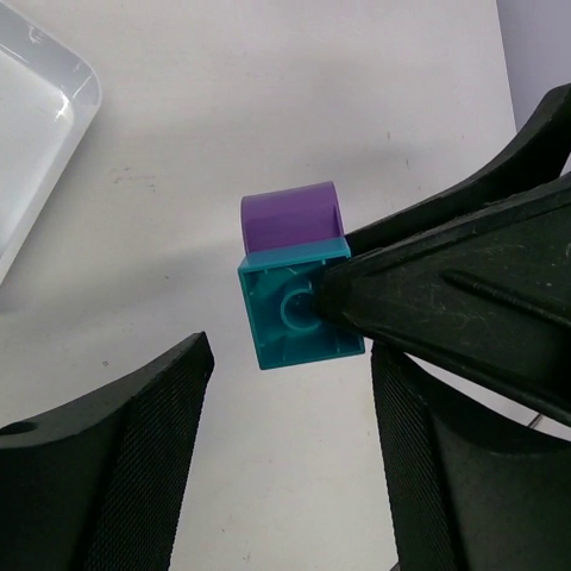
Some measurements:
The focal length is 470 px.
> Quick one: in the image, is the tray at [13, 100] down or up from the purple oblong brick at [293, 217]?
up
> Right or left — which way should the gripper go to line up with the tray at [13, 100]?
left
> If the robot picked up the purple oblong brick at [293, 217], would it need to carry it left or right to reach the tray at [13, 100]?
left
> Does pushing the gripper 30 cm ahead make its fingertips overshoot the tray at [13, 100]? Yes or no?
yes
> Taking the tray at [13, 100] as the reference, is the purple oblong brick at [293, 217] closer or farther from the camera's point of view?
closer
